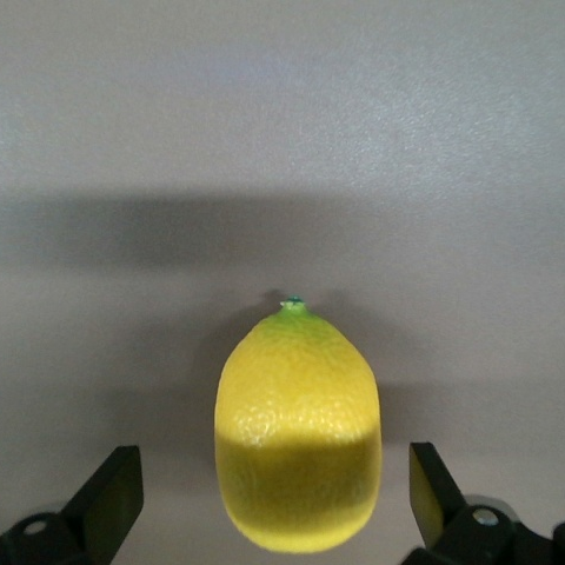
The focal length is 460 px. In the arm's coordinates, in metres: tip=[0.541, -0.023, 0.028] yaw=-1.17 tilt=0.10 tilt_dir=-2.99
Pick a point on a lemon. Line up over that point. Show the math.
Lemon: pixel (297, 409)
Where the gripper would land: (276, 450)
Offset right in the image ≈ 0.008 m
Offset up in the image ≈ 0.026 m
Image right, in the arm's axes = (cos(yaw), sin(yaw)) = (cos(-1.17), sin(-1.17)) = (0.390, -0.921)
Image up, in the arm's axes = (-sin(yaw), cos(yaw)) = (0.921, 0.390)
Move = offset right × image right + offset up × image up = 0.008 × (0.390, -0.921) + 0.026 × (0.921, 0.390) = (0.027, 0.003) m
Goal = tip + move = (0.541, -0.023) + (0.027, 0.003) = (0.568, -0.020) m
Length of the move = √(0.027² + 0.003²) = 0.027 m
Lined up before moving (within 0.02 m)? 0.027 ≥ 0.02, so no
